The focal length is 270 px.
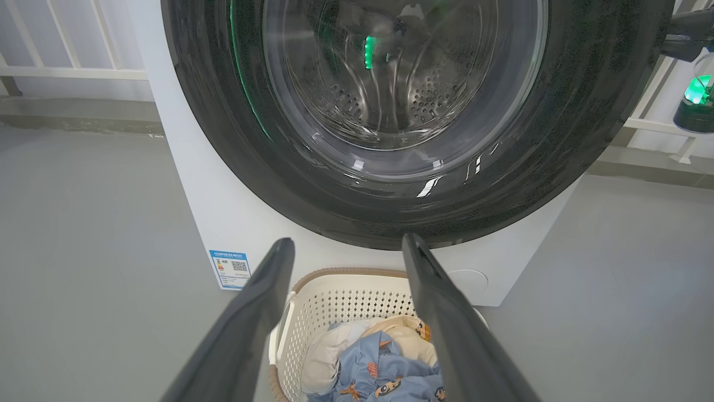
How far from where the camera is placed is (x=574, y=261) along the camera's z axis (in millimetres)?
729

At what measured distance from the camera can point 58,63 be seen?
1072 mm

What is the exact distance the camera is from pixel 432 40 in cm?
32.9

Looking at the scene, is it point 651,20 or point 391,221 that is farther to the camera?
point 391,221

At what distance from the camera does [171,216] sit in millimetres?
750

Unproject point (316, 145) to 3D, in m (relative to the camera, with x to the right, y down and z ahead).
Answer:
(-0.053, -0.068, 0.374)

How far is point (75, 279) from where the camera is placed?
22.17 inches

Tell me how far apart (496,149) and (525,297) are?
446 millimetres

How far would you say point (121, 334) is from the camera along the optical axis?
0.48 meters

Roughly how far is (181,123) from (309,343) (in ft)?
1.29

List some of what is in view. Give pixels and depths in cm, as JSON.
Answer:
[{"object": "basket", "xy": [346, 301], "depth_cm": 50.2}, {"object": "black-rimmed washing machine door", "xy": [558, 139], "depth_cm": 30.8}, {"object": "blue energy label", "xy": [229, 268], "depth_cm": 51.2}]

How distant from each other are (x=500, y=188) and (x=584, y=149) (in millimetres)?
98

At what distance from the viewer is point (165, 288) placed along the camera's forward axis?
56.4 cm

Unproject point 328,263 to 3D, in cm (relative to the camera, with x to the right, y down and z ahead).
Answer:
(-4.8, 12.1, 49.6)

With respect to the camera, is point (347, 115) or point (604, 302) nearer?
point (347, 115)

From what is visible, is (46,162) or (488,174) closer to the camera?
(488,174)

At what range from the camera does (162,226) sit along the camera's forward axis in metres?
0.71

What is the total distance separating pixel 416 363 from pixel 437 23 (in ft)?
1.51
